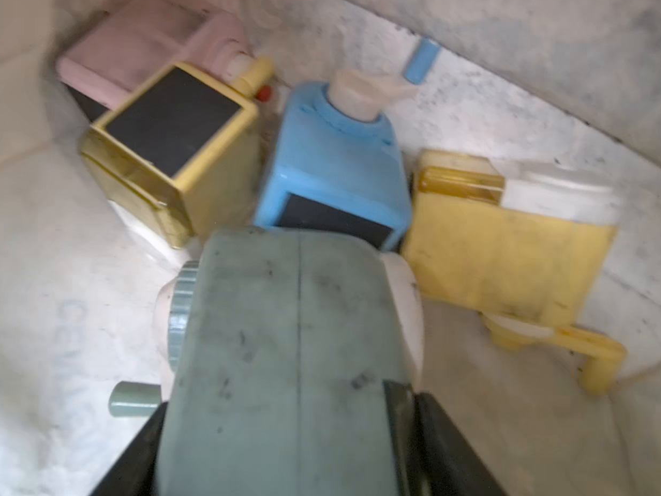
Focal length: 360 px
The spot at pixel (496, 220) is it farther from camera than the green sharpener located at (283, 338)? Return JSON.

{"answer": true}

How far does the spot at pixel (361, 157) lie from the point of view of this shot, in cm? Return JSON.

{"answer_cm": 15.1}

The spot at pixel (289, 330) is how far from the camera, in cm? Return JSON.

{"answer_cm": 8.7}

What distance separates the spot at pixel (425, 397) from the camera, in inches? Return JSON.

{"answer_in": 3.6}

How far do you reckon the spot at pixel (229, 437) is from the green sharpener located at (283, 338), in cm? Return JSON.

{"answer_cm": 2.2}

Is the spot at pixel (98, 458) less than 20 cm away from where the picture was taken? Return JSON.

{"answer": true}

